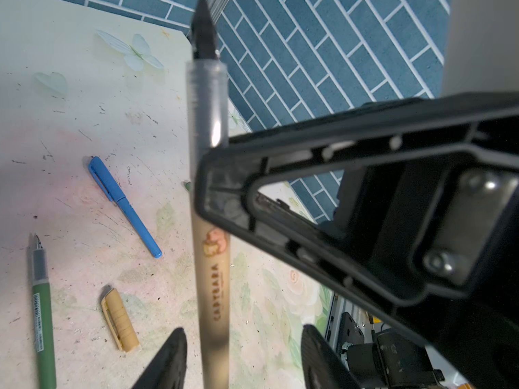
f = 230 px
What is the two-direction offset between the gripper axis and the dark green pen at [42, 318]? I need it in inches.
left: 6.5 inches, down: 3.1 inches

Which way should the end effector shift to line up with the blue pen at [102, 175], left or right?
left

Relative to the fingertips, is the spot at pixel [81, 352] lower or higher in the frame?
lower

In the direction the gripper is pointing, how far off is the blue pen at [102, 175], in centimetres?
19.4 centimetres

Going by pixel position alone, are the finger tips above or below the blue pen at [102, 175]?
below

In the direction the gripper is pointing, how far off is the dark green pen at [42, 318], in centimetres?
6.4 centimetres

